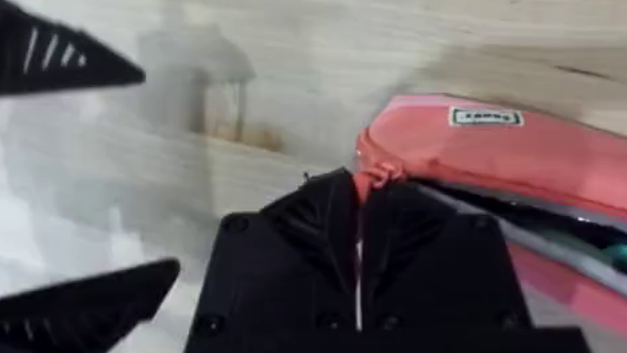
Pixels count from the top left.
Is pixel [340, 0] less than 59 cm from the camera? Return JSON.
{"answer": true}
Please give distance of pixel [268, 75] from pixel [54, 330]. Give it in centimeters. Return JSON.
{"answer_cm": 19.4}
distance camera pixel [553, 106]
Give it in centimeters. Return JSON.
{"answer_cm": 28.4}
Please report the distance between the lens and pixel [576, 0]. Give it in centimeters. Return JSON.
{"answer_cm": 27.3}
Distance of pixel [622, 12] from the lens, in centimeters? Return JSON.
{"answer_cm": 26.6}
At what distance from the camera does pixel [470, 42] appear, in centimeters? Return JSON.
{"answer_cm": 29.4}
